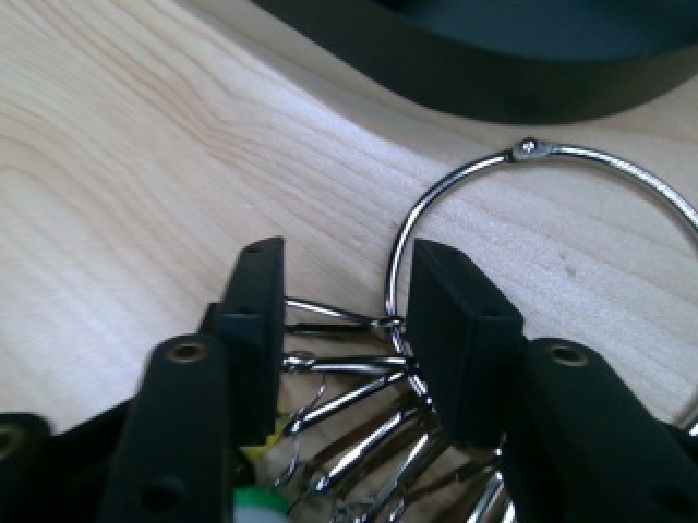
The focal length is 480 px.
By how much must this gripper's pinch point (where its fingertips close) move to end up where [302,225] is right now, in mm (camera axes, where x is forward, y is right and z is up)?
(20, -13, 17)

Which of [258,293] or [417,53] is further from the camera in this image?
[417,53]

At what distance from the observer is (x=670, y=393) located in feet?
0.409

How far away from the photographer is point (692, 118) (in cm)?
14.1

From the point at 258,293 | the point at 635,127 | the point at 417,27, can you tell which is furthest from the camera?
the point at 635,127

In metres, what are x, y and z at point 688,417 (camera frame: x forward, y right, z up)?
(0.123, 0.083, -0.038)

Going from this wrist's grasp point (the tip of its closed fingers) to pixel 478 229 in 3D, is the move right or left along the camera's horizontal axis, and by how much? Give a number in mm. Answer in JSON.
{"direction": "right", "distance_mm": 36}

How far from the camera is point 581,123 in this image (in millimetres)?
141

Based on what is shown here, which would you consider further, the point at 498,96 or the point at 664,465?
the point at 498,96

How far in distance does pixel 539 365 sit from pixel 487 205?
7.3 centimetres

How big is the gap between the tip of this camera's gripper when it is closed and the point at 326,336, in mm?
19

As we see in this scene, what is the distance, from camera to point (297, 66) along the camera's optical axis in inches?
5.66

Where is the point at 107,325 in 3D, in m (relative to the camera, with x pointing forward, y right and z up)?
(0.126, -0.067, -0.018)

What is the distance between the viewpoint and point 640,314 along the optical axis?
0.129 m

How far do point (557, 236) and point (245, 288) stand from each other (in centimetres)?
9.2

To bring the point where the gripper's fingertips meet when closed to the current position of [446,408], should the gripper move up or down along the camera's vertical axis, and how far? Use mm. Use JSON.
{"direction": "down", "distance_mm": 19}

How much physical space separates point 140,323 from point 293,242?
0.156ft

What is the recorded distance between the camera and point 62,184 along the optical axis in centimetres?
13.5

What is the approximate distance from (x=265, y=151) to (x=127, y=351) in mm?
68

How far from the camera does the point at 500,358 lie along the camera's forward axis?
2.97 inches

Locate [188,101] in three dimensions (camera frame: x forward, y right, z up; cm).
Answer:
(14.1, -4.9, 4.9)

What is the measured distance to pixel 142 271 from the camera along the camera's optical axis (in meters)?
0.129

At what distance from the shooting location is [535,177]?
137 mm

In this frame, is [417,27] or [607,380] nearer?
[607,380]

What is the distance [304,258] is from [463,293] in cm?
6.0

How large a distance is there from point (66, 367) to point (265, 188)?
7.4 centimetres

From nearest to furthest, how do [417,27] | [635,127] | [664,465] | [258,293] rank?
1. [664,465]
2. [258,293]
3. [417,27]
4. [635,127]
